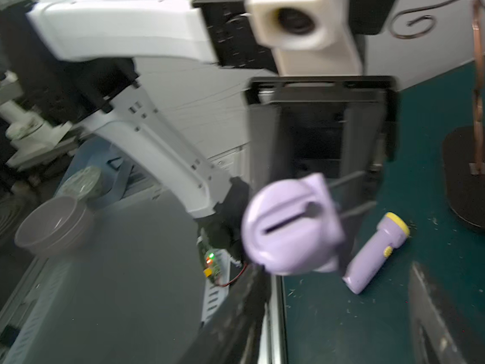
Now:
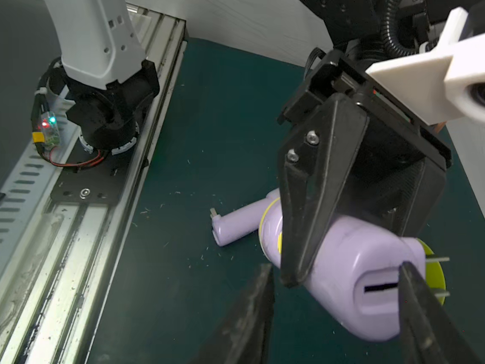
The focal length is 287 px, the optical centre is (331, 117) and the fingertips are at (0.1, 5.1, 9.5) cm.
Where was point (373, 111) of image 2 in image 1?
[281, 100]
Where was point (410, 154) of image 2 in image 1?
[340, 110]
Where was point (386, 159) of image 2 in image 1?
[335, 127]
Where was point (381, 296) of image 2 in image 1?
[286, 230]
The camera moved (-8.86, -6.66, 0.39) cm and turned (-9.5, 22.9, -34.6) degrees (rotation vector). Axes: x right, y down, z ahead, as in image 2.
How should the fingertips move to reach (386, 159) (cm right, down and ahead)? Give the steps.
Match in image 1: (335, 127)
Lens distortion: small
Without the rotation = (335, 127) rotated by (9.5, -22.9, 34.6) degrees = (229, 45)
Shift in x = 229 - 386 = -157 px
Pixels from centre = 229 - 331 = -102 px
Depth = (focal length * move right - pixels from centre * move ahead) / shift = (287 * (-8.86) - (-102) * 0.39) / (-157) = (-2542.82 - (-39.78)) / (-157) = -2503.04 / (-157) = 15.9 cm
Right of the camera = (x - centre x) * depth / focal length = (386 - 331) * 15.9 / 287 = 3.0 cm
Down from the camera = (y - centre y) * depth / focal length = (159 - 117) * 15.9 / 287 = 2.3 cm
From the fingertips = (right, down, depth) - fingertips = (3.0, 2.3, 15.9) - (0.1, 5.1, 9.5) = (2.9, -2.8, 6.4) cm
Would the fingertips close on that exact spot? no
